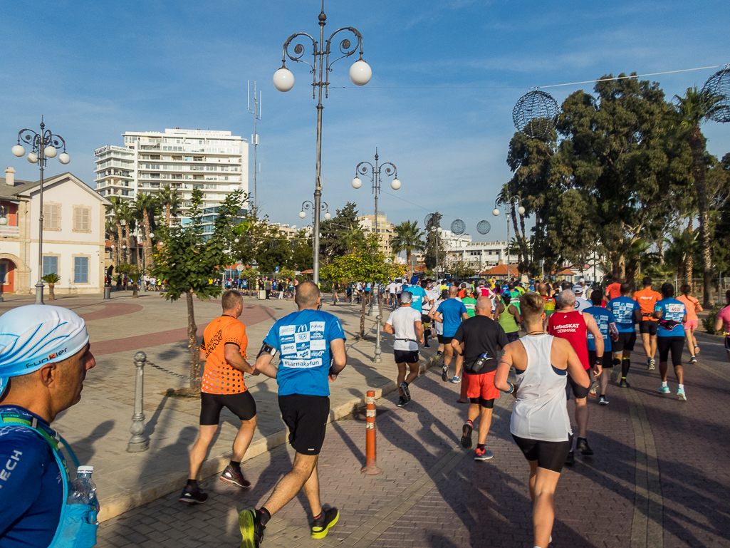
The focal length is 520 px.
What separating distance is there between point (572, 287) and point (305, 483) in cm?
1039

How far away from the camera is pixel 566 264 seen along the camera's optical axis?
5253 cm

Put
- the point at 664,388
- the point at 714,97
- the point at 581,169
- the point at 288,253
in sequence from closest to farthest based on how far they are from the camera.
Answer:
the point at 664,388, the point at 714,97, the point at 581,169, the point at 288,253

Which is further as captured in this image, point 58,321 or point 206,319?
point 206,319

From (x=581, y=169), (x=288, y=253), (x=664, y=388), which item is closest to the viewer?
(x=664, y=388)

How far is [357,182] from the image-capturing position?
66.6ft

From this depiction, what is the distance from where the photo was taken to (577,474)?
5496 mm

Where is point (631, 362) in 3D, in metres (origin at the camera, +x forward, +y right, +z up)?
(13.04, 6.74, -2.23)

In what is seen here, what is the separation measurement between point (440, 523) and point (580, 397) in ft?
8.22

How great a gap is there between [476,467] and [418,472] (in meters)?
0.69

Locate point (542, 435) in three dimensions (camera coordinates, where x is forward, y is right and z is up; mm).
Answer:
(3652, 1257, -1141)

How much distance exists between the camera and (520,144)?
4484 centimetres

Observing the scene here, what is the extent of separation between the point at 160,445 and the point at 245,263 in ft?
126

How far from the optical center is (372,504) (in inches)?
186

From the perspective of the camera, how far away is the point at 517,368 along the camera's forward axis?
3836 millimetres

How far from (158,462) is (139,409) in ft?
2.20

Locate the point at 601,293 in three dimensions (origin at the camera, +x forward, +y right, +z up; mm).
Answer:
(8102, 3717, -313)

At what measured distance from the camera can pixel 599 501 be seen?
4.77m

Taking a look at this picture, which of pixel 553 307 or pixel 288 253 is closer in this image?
pixel 553 307

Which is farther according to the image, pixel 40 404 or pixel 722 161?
pixel 722 161

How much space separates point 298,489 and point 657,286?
95.2 feet

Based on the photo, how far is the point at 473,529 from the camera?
423 centimetres

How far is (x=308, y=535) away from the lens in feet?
13.5
